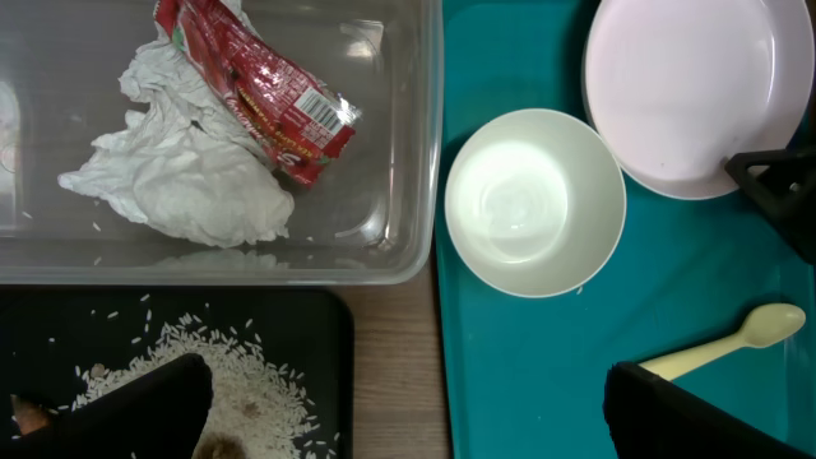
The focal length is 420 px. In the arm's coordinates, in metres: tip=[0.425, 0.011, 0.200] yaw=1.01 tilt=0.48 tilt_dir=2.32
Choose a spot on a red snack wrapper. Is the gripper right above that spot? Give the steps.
Red snack wrapper: at (298, 119)
Going straight down, the gripper lands at: (369, 280)
Gap right in the picture ≈ -0.048 m
Gap up in the picture ≈ 0.106 m
Picture right, in the arm's axes = (cos(yaw), sin(yaw)) = (cos(1.01), sin(1.01)) = (0.532, 0.847)
Picture up, in the arm's axes = (-sin(yaw), cos(yaw)) = (-0.847, 0.532)
Move = gap right · picture right + gap up · picture up = -0.048 · (0.532, 0.847) + 0.106 · (-0.847, 0.532) = (-0.115, 0.016) m
New position = tip + move = (0.425, 0.011) + (-0.115, 0.016) = (0.310, 0.027) m
Length of the move = √((-0.115)² + 0.016²) = 0.116 m
Lined up (within 0.02 m)? 0.116 ≥ 0.02, so no
